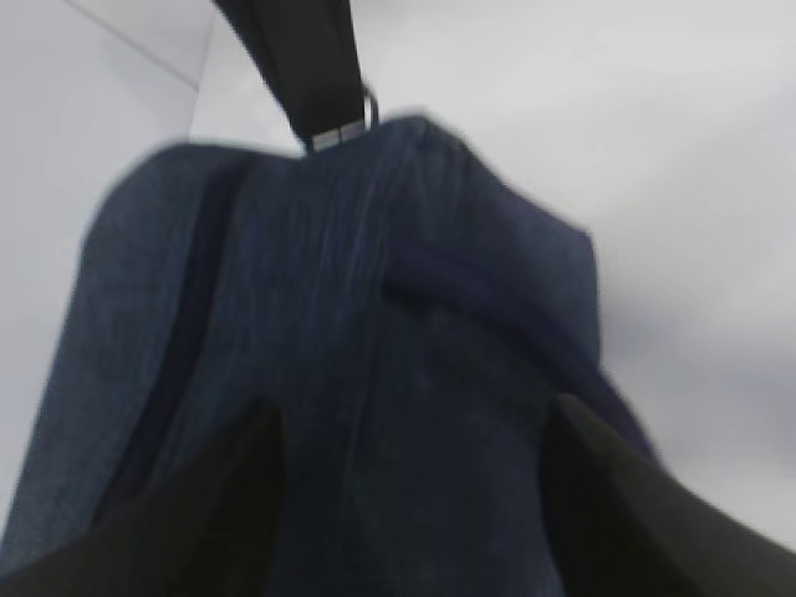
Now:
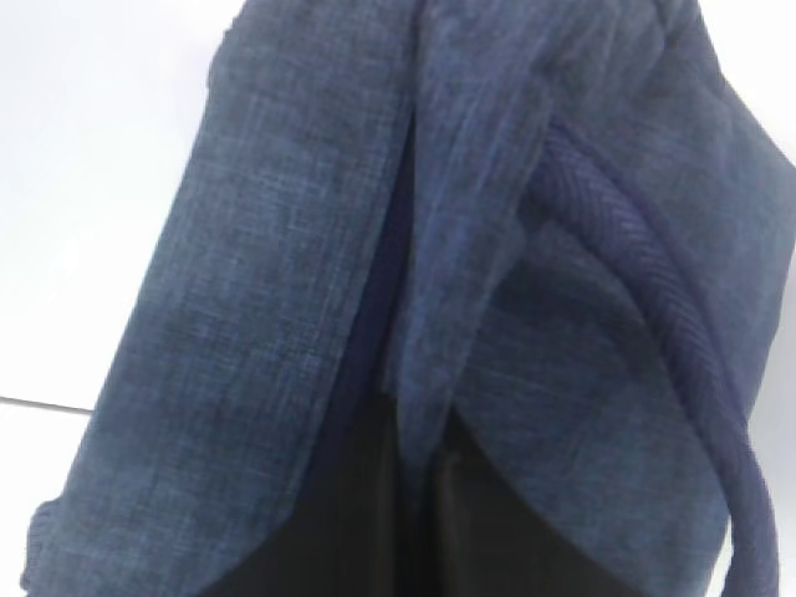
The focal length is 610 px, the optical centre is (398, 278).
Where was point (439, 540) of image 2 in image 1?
on the gripper
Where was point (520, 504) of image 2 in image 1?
on the gripper
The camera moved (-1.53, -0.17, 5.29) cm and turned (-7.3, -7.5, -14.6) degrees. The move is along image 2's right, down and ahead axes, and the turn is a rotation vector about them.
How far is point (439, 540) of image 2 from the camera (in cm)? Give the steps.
Same point in image 1: it moves with the camera, so can't triangulate
Estimated depth ≈ 7.7 cm
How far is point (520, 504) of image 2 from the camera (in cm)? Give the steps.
Same point in image 1: it moves with the camera, so can't triangulate
Estimated depth ≈ 8.1 cm
